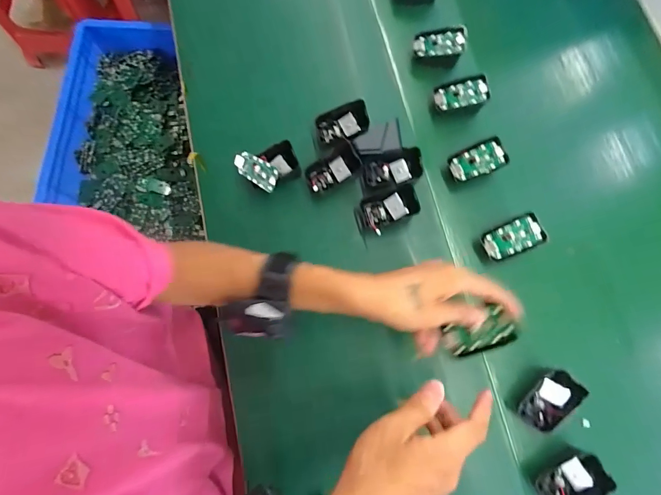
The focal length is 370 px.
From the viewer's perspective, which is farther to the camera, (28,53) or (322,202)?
(28,53)

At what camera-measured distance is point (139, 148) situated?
863 mm

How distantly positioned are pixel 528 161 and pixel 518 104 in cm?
14.4

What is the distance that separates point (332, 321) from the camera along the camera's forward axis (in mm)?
443

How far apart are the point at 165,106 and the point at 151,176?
0.18 m

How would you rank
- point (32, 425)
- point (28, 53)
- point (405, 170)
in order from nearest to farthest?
point (32, 425)
point (405, 170)
point (28, 53)

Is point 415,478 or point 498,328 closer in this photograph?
point 415,478

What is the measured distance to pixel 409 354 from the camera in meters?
0.43

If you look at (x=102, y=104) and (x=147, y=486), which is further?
(x=102, y=104)

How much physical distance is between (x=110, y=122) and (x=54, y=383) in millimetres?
792

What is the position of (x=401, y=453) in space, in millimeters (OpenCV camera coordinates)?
(55, 163, 291)

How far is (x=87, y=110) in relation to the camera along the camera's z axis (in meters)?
0.85

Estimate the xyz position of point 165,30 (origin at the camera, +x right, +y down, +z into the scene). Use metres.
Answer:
(-0.380, -0.500, 0.850)

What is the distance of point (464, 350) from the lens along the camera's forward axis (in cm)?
37.2

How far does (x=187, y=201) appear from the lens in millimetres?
886

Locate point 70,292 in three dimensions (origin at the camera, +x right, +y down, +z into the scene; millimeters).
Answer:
(-196, 34, 279)

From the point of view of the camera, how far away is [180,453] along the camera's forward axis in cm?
35.5

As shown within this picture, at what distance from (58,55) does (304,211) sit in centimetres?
134.1

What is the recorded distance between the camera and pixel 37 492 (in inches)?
8.31

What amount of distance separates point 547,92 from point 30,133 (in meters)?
1.79

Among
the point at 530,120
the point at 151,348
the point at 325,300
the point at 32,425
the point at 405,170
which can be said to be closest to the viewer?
the point at 32,425

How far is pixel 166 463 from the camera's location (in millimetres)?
331

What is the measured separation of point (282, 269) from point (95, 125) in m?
0.75
